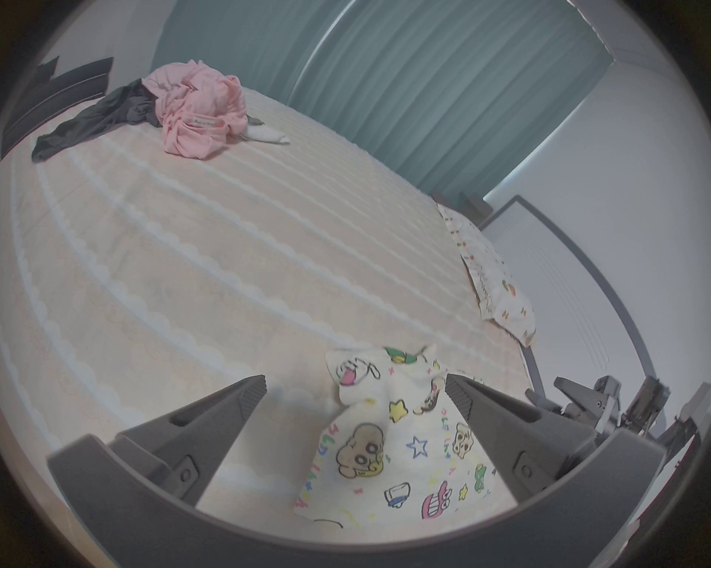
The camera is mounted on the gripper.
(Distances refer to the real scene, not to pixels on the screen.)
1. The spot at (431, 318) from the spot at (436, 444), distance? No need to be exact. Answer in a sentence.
The vector from the spot at (431, 318) to the spot at (436, 444) has a length of 218 mm.
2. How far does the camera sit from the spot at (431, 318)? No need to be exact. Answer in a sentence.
The distance from the camera to the spot at (431, 318) is 339 mm.
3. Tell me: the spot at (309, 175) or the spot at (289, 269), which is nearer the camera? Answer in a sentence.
Of the spot at (289, 269) and the spot at (309, 175), the one nearer the lens is the spot at (289, 269).
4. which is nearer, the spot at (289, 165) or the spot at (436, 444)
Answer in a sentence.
Between the spot at (436, 444) and the spot at (289, 165), the nearer to the camera turns out to be the spot at (436, 444).
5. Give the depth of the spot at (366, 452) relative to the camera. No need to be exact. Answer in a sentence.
In camera coordinates, the spot at (366, 452) has a depth of 121 mm.
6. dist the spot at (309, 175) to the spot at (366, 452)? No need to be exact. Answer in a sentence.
The Euclidean distance from the spot at (309, 175) to the spot at (366, 452) measures 492 mm.
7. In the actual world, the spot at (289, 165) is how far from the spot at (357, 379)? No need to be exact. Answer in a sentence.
The spot at (357, 379) lies at a distance from the spot at (289, 165) of about 444 mm.
